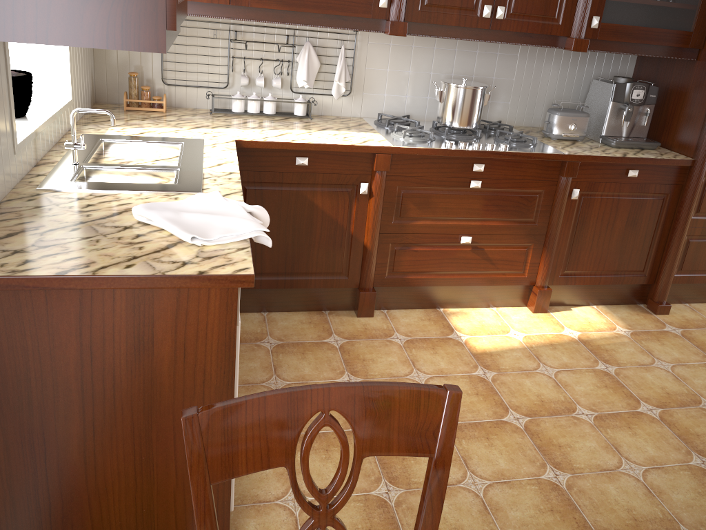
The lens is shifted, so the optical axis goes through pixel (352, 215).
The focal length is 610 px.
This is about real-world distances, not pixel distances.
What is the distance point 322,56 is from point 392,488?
1.98 meters

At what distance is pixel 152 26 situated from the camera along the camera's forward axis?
1.11 m

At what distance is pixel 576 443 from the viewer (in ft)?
6.98

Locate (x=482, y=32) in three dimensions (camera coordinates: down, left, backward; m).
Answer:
(-0.80, -0.56, -2.65)

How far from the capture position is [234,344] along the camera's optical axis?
1.36 m

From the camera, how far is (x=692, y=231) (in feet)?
10.2

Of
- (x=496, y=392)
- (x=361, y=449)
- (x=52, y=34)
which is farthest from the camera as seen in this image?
(x=496, y=392)

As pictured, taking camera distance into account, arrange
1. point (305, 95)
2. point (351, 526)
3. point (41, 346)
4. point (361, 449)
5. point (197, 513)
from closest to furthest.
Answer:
point (197, 513), point (361, 449), point (41, 346), point (351, 526), point (305, 95)

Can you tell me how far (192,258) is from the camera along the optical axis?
1347 millimetres

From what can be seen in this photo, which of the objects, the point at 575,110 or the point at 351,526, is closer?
the point at 351,526

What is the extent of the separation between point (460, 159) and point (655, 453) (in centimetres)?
135

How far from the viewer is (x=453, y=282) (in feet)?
9.56

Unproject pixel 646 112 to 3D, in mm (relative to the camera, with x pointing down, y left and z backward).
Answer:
(-519, -1473, -3061)

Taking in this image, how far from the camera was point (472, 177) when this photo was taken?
8.98 feet

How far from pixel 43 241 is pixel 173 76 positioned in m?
1.68

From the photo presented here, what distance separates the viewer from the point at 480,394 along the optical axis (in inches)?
92.3

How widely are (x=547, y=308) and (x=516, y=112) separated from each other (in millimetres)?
1059

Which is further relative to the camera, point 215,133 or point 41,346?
point 215,133

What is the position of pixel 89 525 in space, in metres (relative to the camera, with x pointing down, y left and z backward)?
(0.73, 0.62, -1.44)

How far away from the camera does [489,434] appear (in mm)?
2130

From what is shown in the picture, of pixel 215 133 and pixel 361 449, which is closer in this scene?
pixel 361 449

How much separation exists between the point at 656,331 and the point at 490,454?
55.1 inches

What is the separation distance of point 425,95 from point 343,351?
1406 millimetres
